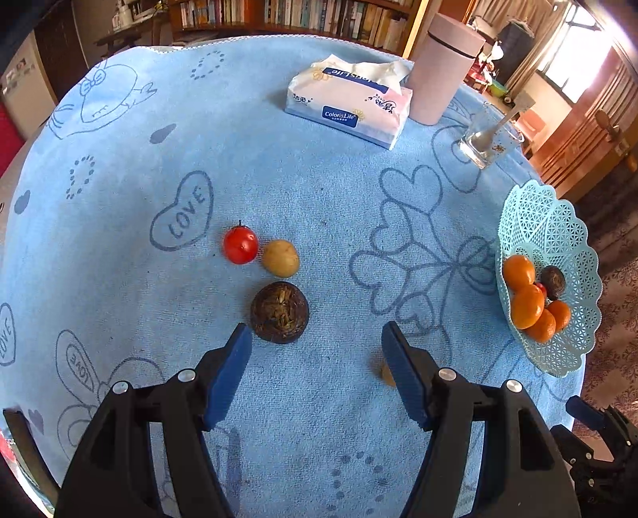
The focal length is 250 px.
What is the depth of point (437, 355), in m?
0.171
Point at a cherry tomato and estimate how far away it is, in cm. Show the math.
Pixel: (240, 247)
Opposite edges: (227, 258), (253, 232)
Apparent size = sqrt((253 - 227)^2 + (258 - 232)^2) = 37 px
True size ≈ 2.6 cm
Depth = focal length * true size / apparent size = 250 * 2.6 / 37 = 17.6 cm
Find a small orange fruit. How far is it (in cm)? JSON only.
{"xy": [519, 272], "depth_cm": 17.6}
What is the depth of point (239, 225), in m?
0.170
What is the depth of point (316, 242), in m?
0.192
